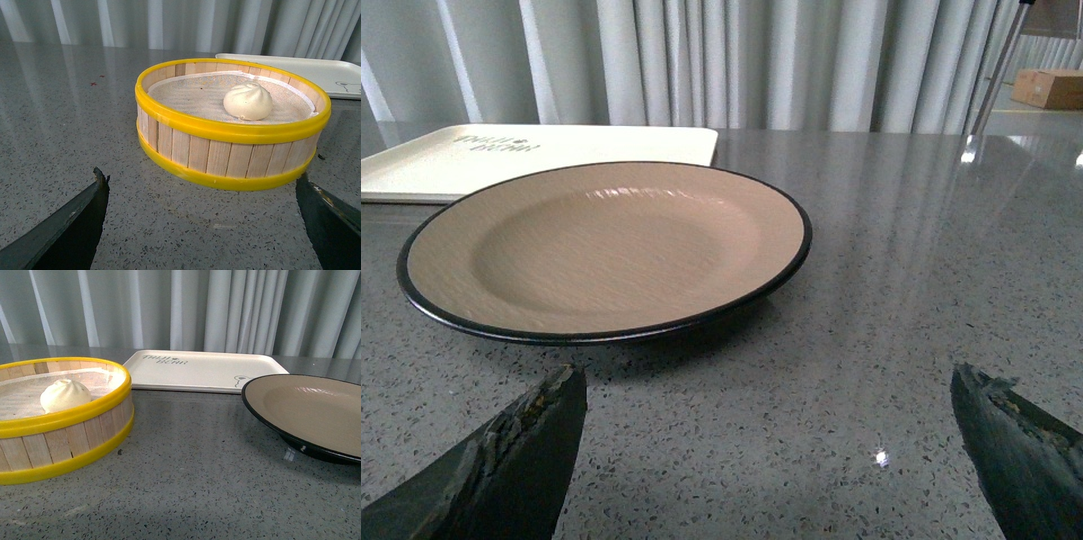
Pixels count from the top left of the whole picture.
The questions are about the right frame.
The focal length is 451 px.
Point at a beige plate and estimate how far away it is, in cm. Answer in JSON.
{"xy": [605, 243], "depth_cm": 30.1}
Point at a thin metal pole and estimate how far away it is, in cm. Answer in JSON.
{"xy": [1001, 64], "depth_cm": 62.9}
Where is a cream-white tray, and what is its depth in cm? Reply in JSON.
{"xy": [530, 153], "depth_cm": 55.1}
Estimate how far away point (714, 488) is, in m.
0.17
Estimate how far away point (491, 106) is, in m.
0.68
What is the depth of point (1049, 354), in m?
0.24
